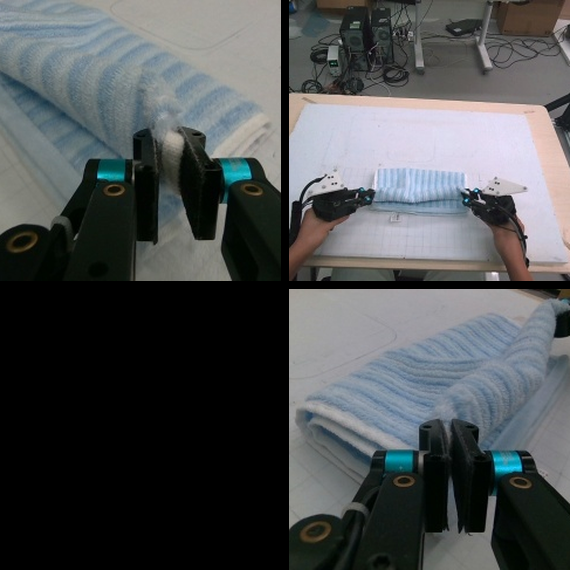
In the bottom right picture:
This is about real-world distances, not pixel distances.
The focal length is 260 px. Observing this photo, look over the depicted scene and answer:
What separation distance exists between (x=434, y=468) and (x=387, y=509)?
0.022 m

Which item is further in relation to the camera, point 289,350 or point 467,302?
point 467,302

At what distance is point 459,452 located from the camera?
85 millimetres

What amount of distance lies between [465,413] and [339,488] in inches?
3.29

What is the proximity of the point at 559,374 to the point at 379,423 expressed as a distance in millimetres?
239

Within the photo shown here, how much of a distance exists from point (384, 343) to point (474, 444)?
0.221 metres

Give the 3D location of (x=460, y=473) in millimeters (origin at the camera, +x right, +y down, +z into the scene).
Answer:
(10, 14, 83)

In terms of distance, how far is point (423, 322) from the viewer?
32.7 centimetres

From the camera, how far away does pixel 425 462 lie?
0.077m

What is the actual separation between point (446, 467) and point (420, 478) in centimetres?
1.0

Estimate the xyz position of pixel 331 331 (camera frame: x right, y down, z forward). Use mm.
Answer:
(-106, -106, 270)

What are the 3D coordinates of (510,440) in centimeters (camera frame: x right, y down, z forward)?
(6.1, 0.8, 19.3)

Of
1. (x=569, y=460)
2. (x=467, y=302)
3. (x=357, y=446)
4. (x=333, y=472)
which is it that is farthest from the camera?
(x=467, y=302)

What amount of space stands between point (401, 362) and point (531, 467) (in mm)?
154

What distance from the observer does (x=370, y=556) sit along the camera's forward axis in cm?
4.7

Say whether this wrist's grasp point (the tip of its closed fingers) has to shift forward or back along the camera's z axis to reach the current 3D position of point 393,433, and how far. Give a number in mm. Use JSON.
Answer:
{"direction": "forward", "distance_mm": 20}

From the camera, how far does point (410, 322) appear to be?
321 millimetres

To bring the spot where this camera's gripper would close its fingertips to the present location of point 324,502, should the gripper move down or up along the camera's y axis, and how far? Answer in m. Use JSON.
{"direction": "down", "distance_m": 0.033}

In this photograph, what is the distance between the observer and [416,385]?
0.196 meters

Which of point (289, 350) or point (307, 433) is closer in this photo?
point (307, 433)

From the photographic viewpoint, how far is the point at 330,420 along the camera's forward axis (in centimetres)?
13.8

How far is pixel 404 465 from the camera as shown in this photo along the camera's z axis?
8.0 cm

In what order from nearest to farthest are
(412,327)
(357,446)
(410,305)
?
(357,446)
(412,327)
(410,305)

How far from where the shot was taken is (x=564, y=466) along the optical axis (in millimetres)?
193

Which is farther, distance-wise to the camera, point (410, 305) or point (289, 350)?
point (410, 305)

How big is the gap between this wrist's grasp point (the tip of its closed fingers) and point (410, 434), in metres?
0.030

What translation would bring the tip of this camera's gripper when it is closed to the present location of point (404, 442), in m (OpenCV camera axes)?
(-0.019, -0.001, 0.016)
